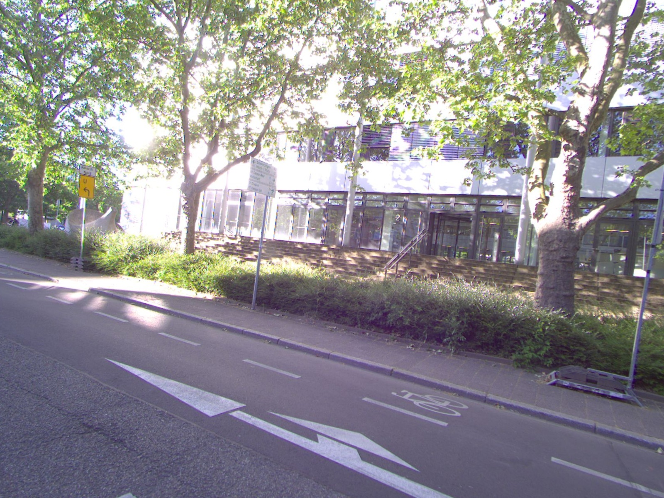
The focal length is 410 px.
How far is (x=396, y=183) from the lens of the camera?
22529 mm

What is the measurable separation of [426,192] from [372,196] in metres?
7.25

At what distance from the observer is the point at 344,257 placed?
1805 centimetres

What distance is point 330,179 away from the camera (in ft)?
80.8

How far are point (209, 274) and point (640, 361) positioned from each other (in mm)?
9730

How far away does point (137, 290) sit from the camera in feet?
35.9

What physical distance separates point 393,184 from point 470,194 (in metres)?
4.11

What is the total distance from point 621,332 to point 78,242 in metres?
16.1

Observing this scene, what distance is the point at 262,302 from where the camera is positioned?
10369 millimetres

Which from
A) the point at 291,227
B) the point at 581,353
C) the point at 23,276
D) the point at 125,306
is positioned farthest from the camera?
the point at 291,227

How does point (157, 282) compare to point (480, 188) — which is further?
point (480, 188)

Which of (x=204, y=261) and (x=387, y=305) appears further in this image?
(x=204, y=261)

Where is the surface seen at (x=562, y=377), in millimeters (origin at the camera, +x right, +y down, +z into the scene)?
(3671, 1979, 6609)

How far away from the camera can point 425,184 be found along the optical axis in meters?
21.7

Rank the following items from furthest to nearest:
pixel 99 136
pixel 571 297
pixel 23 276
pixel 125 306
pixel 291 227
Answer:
pixel 291 227, pixel 99 136, pixel 23 276, pixel 125 306, pixel 571 297

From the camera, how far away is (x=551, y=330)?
714cm

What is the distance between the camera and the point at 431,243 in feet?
73.0

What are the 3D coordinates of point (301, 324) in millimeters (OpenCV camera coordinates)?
(-698, 1632, 9149)

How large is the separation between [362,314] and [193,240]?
6551 mm

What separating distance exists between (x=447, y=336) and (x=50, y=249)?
50.0ft

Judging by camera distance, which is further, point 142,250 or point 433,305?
point 142,250

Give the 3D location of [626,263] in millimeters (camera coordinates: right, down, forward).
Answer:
(14086, 687, 20134)

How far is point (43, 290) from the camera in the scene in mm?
9591
